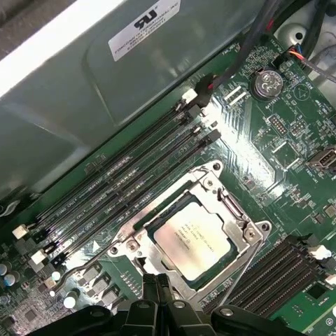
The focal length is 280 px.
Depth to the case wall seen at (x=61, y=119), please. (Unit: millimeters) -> Approx. 113 millimeters.
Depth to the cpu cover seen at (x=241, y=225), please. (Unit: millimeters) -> Approx. 199 millimeters.
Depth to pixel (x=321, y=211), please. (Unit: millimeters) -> Approx. 209 millimeters.
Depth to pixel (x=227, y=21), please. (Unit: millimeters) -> Approx. 161 millimeters.
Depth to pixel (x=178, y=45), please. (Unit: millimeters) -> Approx. 136 millimeters.
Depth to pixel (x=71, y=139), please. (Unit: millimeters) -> Approx. 148 millimeters.
